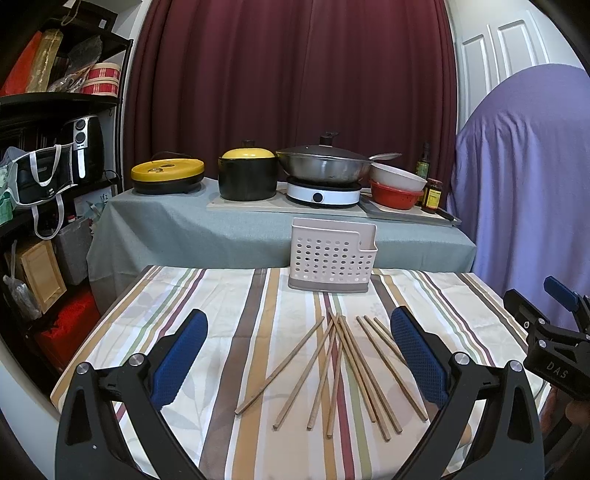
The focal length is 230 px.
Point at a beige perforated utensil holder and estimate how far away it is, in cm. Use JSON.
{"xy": [333, 255], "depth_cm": 46.9}
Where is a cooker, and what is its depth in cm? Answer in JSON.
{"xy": [325, 174], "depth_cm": 63.4}
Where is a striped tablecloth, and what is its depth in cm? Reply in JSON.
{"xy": [229, 369], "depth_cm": 29.1}
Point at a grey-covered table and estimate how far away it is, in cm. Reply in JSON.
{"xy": [184, 225], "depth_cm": 61.4}
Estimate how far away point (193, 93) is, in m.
0.85
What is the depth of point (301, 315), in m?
0.42
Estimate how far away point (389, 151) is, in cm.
103.1
